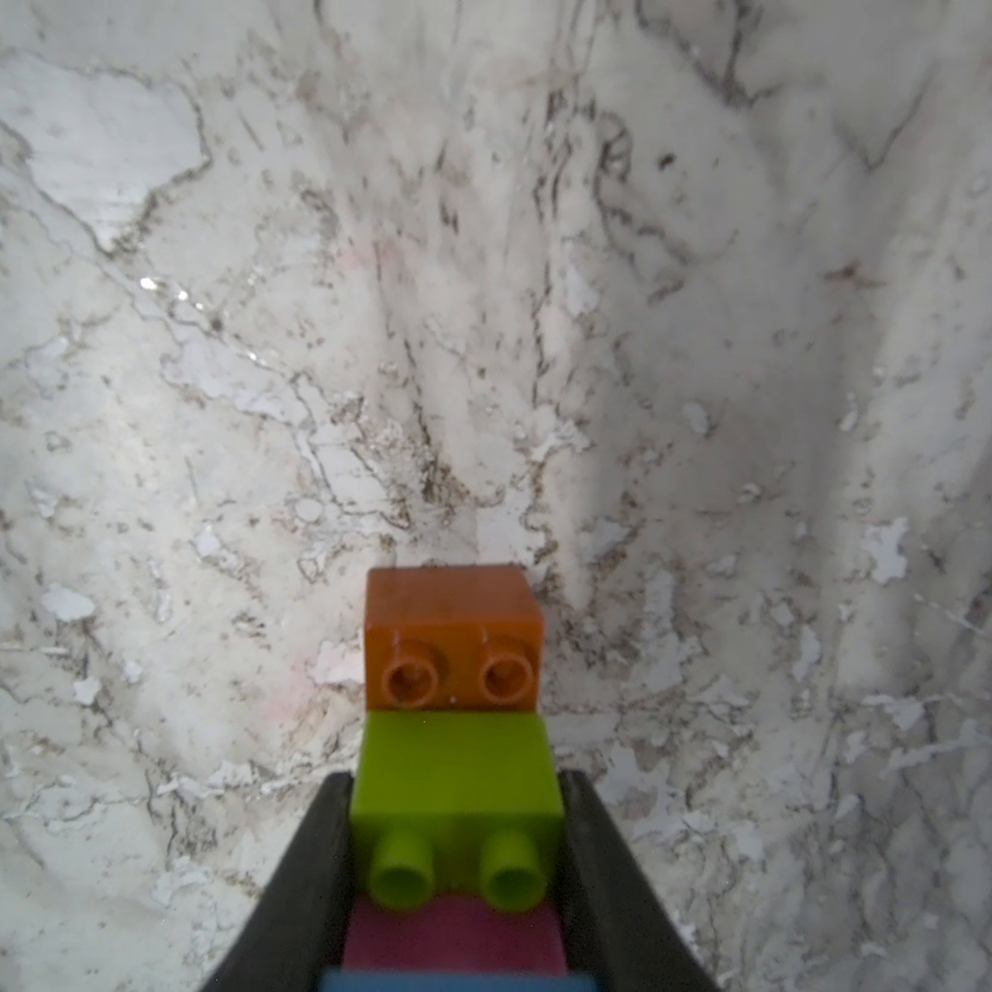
Prompt: Jaw opening for the lego at (450, 617) in cm? Answer in a sentence.
Response: The physical width of the lego at (450, 617) comes out to 3.0 cm.

